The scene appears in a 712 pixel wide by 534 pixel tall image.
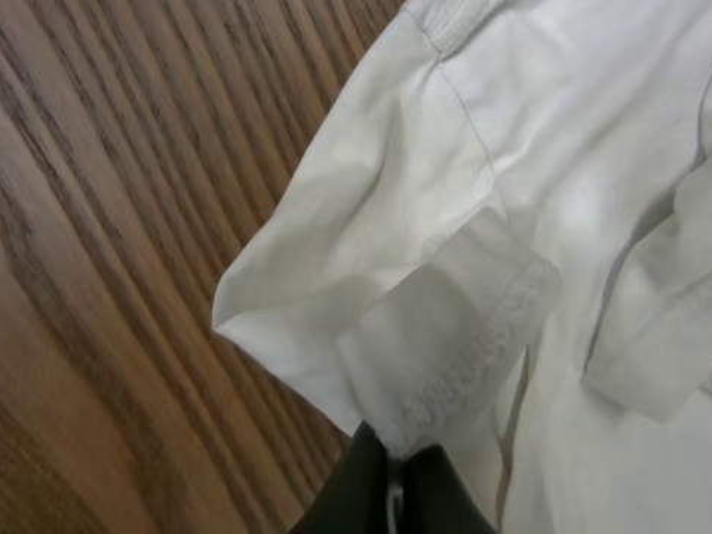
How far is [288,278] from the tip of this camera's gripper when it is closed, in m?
0.067

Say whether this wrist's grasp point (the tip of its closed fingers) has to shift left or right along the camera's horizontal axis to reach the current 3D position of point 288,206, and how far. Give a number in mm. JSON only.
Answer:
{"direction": "left", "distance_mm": 28}

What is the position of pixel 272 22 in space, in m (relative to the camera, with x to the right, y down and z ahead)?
(-0.023, -0.069, 0.138)

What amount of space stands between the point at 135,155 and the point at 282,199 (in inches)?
1.69

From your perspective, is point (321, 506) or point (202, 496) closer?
point (321, 506)

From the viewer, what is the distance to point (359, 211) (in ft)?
0.494

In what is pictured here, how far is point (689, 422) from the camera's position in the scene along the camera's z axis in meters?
0.172

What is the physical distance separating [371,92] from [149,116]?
64 millimetres

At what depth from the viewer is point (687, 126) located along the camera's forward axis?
14.7 centimetres

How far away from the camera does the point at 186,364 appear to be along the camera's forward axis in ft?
0.516

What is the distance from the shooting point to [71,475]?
6.47 inches

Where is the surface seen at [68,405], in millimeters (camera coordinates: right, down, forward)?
(-90, 44, 159)

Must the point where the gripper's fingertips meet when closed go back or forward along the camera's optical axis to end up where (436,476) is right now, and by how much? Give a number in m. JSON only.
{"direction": "back", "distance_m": 0.028}

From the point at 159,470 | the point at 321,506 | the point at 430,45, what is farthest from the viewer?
the point at 159,470

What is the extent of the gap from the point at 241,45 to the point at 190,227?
0.054 m

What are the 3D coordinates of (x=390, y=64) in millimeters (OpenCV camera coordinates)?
(11, -60, 141)

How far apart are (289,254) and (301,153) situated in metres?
0.030

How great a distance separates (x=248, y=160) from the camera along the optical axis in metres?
0.145

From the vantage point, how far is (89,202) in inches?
5.75

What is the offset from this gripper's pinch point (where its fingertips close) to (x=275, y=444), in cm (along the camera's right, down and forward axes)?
(-3.5, 2.6, 7.0)

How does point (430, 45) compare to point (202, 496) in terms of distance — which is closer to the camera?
point (430, 45)

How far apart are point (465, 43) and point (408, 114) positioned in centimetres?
2.6

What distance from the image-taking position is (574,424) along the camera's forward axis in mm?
163

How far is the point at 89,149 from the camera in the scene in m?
0.143

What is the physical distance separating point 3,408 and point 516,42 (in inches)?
7.59

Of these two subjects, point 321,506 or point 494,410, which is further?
point 494,410

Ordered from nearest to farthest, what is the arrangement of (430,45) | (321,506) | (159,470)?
(321,506) → (430,45) → (159,470)
